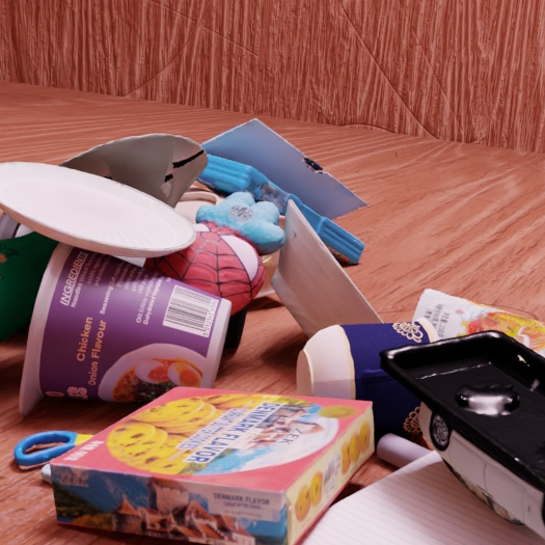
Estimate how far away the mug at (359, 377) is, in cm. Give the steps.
Endpoints: (308, 340), (436, 340)
Actual span ≈ 8.9 cm
Span in pixels = 436 - 308 = 128 px
Focal length ≈ 950 px
Distance from the camera = focal length * actual span / span in pixels = 950 * 8.9 / 128 = 66.1 cm
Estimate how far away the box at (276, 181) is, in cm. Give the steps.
Endpoints: (209, 157), (363, 244)
Actual span ≈ 20.4 cm
Span in pixels = sqrt((363 - 209)^2 + (244 - 157)^2) = 177 px
Distance from the camera = focal length * actual span / span in pixels = 950 * 20.4 / 177 = 109.5 cm
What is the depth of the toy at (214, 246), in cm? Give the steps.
Endpoints: (248, 192), (196, 288)
Actual span ≈ 8.8 cm
Span in pixels = sqrt((248 - 196)^2 + (288 - 192)^2) = 109 px
Distance from the camera = focal length * actual span / span in pixels = 950 * 8.8 / 109 = 76.7 cm
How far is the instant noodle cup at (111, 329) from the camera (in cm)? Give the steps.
Endpoints: (29, 326), (228, 326)
Actual span ≈ 14.4 cm
Span in pixels = 228 - 29 = 199 px
Distance from the camera = focal length * actual span / span in pixels = 950 * 14.4 / 199 = 68.7 cm
